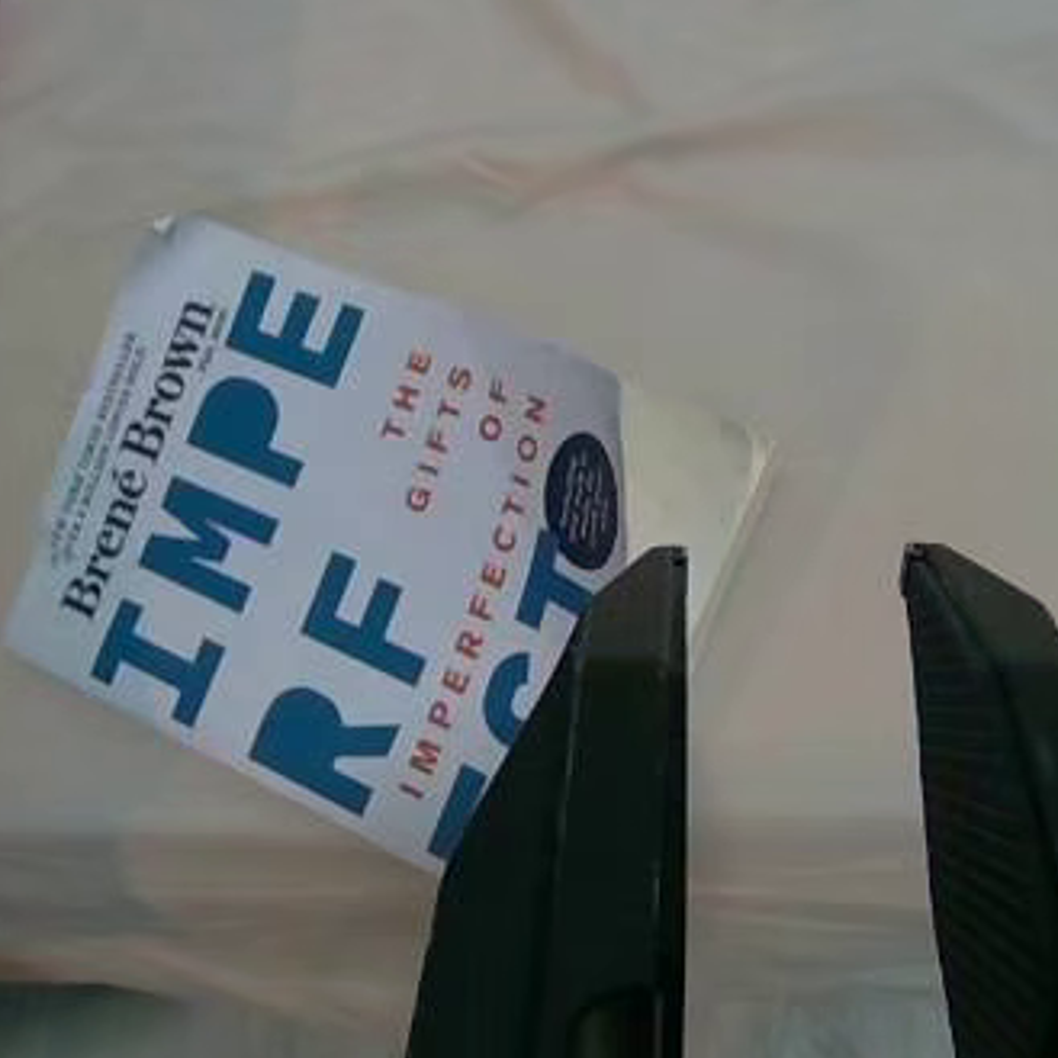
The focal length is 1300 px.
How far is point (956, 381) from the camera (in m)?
0.383
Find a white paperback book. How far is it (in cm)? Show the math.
Pixel: (336, 512)
Opposite edges: (268, 786), (476, 316)
Span in the image = √((476 - 268)² + (786 - 316)²) = 514 px
Actual span ≈ 14.4 cm
Distance from the camera = focal length · actual span / span in the image = 1300 · 14.4 / 514 = 36.4 cm
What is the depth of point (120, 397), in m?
0.403
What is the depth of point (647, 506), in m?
0.339
